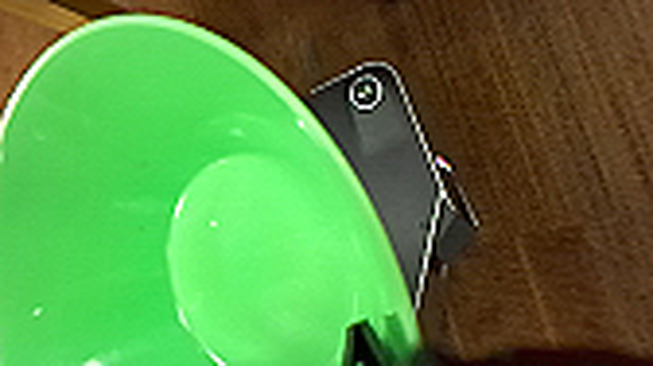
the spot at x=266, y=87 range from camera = 5.1 in.
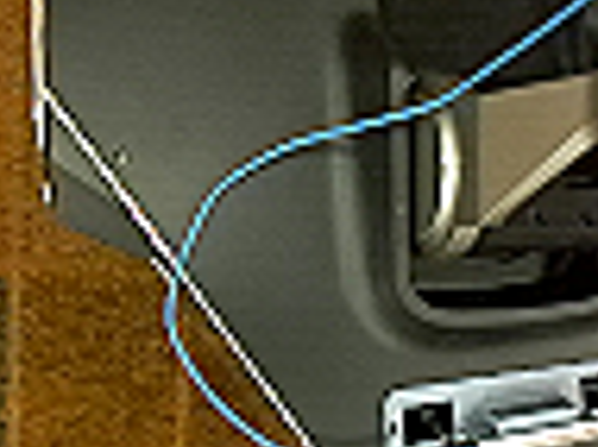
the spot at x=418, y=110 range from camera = 13.7 in.
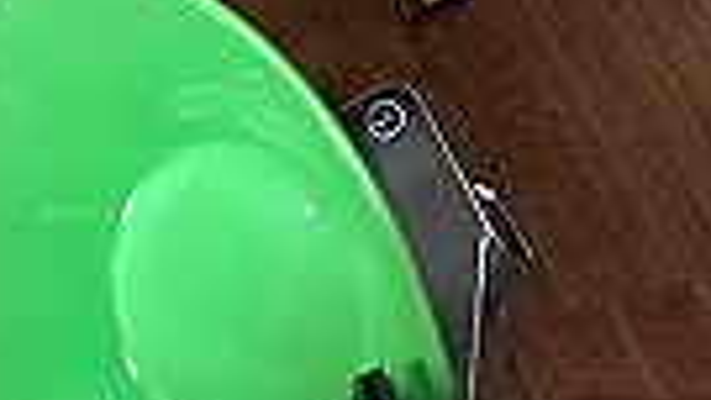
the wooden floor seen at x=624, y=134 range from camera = 31.9 in.
